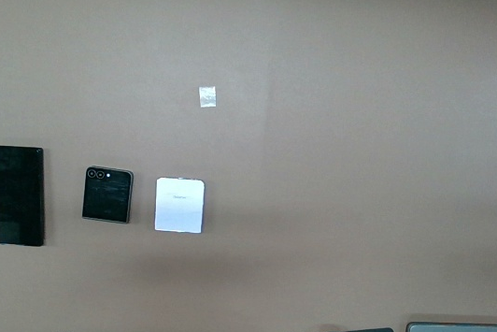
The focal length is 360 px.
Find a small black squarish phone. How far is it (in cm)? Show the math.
Position in the image: (108, 187)
Edges: (104, 220), (110, 169)
Size in pixels = √((110 − 104)² + (220 − 169)²) = 51 px
Actual size ≈ 8.2 cm
Distance = focal length × actual size / size in pixels = 360 × 8.2 / 51 = 57.9 cm
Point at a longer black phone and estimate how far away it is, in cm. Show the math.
Position in the image: (19, 165)
Edges: (18, 147), (20, 244)
Size in pixels = √((20 − 18)² + (244 − 147)²) = 97 px
Actual size ≈ 15.6 cm
Distance = focal length × actual size / size in pixels = 360 × 15.6 / 97 = 57.9 cm
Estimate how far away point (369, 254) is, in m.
0.607
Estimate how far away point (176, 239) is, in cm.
59.6
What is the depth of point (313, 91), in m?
0.553
